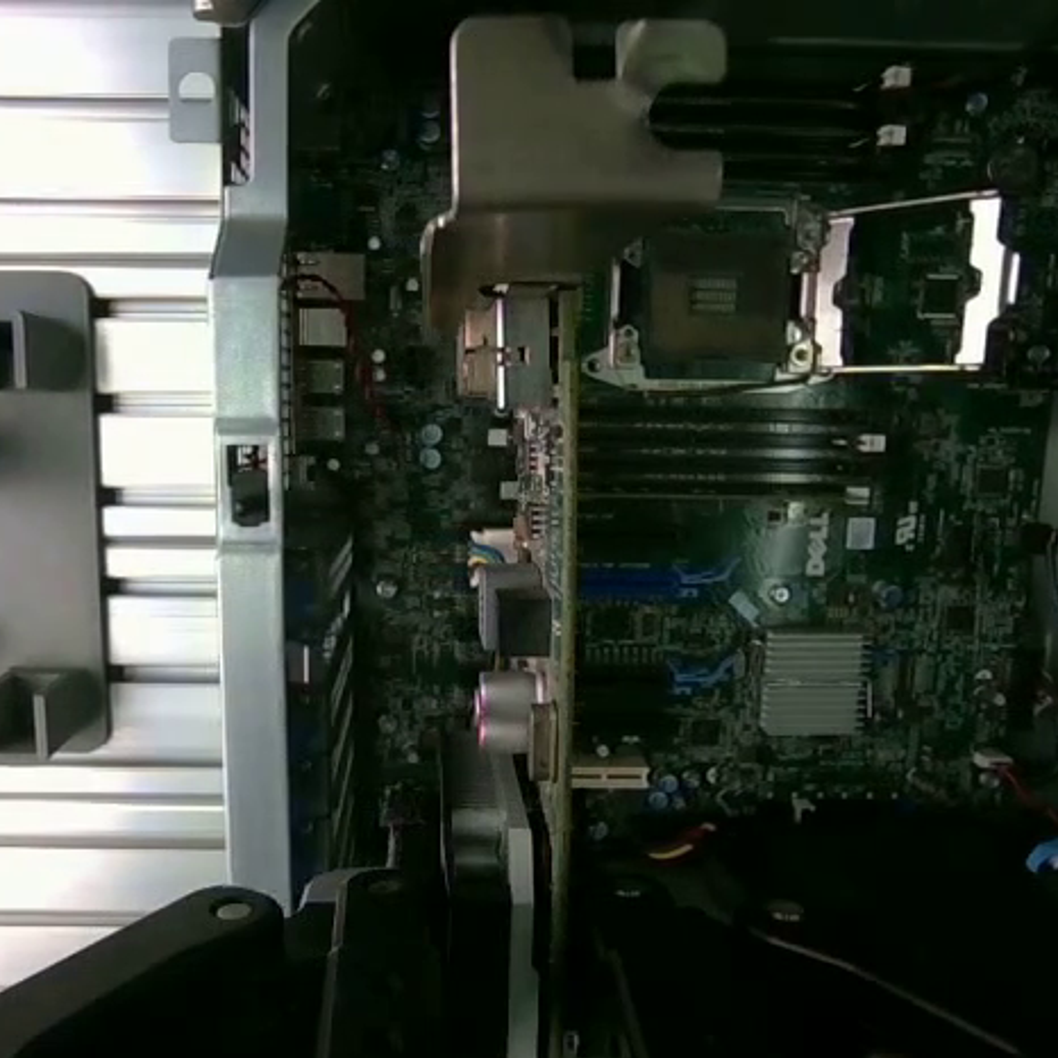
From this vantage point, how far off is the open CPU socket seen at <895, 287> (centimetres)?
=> 35.7 centimetres
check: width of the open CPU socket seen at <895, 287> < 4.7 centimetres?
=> no
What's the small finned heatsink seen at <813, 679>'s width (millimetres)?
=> 43 millimetres
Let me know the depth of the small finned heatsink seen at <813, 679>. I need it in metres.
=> 0.376 metres
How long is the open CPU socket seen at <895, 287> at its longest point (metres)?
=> 0.141 metres
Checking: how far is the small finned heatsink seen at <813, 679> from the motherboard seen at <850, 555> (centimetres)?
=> 5.5 centimetres
